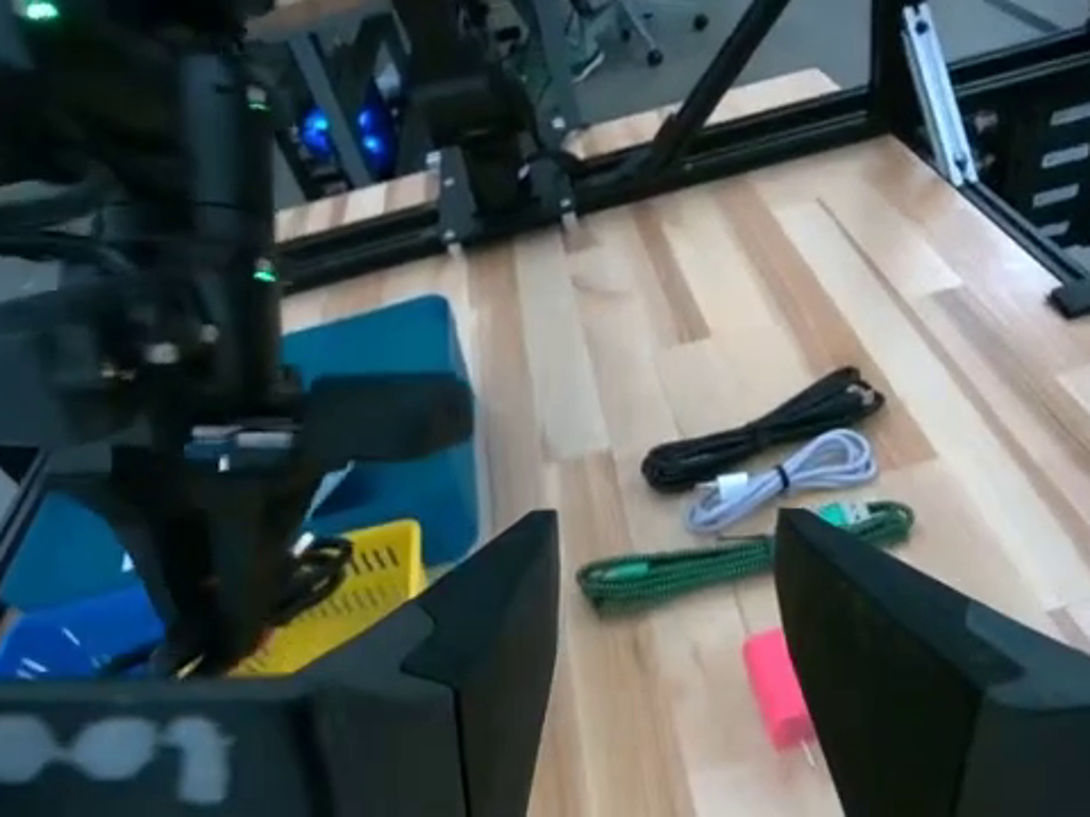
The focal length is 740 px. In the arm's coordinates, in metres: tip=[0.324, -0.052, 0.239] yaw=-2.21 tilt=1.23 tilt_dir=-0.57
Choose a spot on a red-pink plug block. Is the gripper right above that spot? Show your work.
Red-pink plug block: at (766, 647)
Where the gripper would land: below the picture
Error right in the picture ≈ 0.019 m
Error up in the picture ≈ 0.107 m
Picture right, in the arm's axes = (cos(yaw), sin(yaw)) = (cos(-2.21), sin(-2.21)) = (-0.597, -0.803)
Picture up, in the arm's axes = (-sin(yaw), cos(yaw)) = (0.803, -0.597)
Move = error right × picture right + error up × picture up = 0.019 × (-0.597, -0.803) + 0.107 × (0.803, -0.597) = (0.075, -0.079) m
New position = tip + move = (0.324, -0.052) + (0.075, -0.079) = (0.399, -0.131) m
Length of the move = √(0.075² + (-0.079)²) = 0.109 m
Lined up (within 0.02 m)? 0.109 ≥ 0.02, so no
